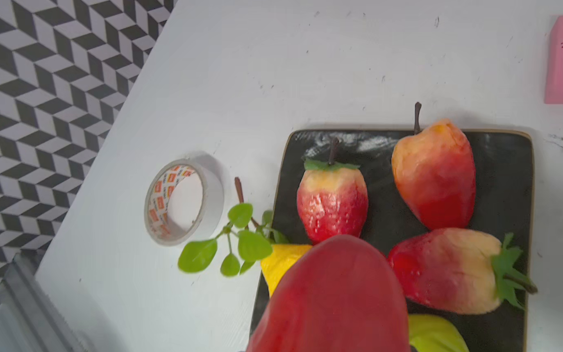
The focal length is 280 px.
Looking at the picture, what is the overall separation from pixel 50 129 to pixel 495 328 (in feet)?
1.933

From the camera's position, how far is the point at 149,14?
49.9 centimetres

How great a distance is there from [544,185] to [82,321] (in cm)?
50.4

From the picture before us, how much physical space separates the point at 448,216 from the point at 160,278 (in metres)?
0.301

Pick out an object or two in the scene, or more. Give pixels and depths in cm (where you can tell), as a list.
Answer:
- black tray (507,191): 18.1 cm
- lemon (283,264)
- glossy red fruit (328,337): 6.9 cm
- leafy sprig (234,246)

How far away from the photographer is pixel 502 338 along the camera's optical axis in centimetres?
15.9

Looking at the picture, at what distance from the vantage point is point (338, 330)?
70 mm

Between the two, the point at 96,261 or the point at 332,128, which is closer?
the point at 332,128

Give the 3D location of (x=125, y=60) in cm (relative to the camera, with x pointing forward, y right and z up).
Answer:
(49.8, -25.1, 17.3)

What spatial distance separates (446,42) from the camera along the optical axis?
0.250 m

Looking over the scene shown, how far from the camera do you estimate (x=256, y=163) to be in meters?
0.303

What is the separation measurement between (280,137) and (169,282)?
7.76 inches

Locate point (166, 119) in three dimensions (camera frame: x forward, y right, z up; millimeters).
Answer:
(392, -150, 68)

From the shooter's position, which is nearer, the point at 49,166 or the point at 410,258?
the point at 410,258

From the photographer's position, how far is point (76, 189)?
0.501 meters

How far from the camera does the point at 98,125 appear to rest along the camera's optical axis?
49.7 cm

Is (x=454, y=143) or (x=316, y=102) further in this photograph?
(x=316, y=102)

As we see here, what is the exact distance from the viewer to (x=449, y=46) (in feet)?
0.813
